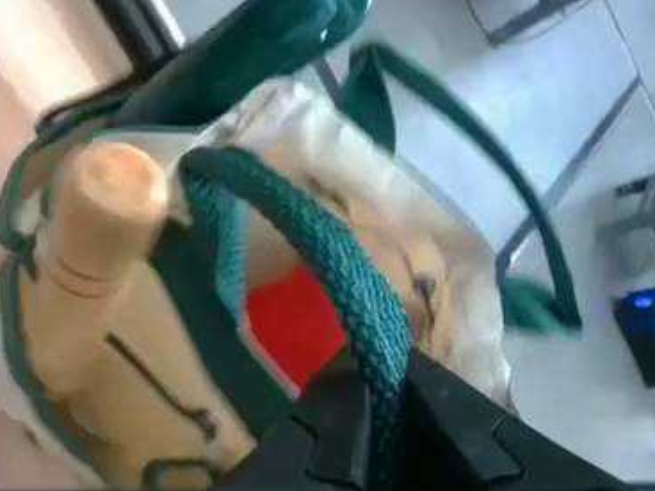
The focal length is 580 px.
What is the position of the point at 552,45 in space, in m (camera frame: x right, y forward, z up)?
(1.306, 3.343, 1.158)

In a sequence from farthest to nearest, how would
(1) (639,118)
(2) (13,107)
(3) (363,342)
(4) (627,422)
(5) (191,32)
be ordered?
(1) (639,118)
(4) (627,422)
(5) (191,32)
(2) (13,107)
(3) (363,342)

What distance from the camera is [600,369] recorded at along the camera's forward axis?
108.62 inches

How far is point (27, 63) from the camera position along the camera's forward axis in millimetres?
273

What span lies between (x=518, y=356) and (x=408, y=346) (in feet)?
7.57

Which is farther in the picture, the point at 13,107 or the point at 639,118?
the point at 639,118

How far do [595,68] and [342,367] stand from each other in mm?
4257

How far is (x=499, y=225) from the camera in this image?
2380 millimetres

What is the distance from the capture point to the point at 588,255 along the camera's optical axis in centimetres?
295.1

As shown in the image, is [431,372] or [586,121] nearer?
[431,372]

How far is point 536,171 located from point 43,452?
2809 millimetres

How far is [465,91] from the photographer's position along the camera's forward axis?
8.104 feet

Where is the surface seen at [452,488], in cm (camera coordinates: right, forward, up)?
(1.4, 6.5, -2.8)

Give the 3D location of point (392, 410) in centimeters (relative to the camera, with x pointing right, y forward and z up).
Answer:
(0.9, 8.2, -2.4)

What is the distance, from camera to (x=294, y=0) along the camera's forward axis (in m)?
0.14

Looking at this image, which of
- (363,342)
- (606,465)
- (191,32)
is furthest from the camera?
(606,465)

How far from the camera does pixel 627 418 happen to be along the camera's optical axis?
9.280 ft

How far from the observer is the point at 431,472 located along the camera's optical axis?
0.07 meters

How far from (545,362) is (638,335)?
998 millimetres

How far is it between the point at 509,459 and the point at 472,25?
9.542ft

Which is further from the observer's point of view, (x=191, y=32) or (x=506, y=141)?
(x=506, y=141)

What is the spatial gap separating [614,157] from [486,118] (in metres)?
1.54

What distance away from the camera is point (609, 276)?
10.184 feet
